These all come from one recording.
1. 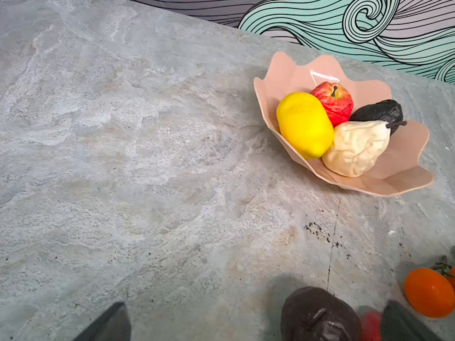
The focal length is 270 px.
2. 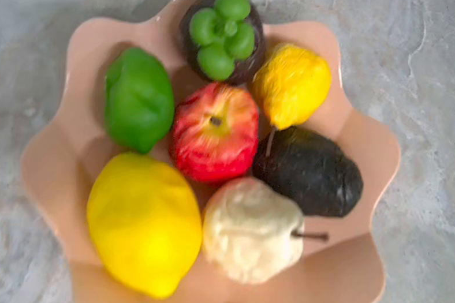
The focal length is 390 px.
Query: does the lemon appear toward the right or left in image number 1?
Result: right
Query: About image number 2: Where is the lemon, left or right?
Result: left
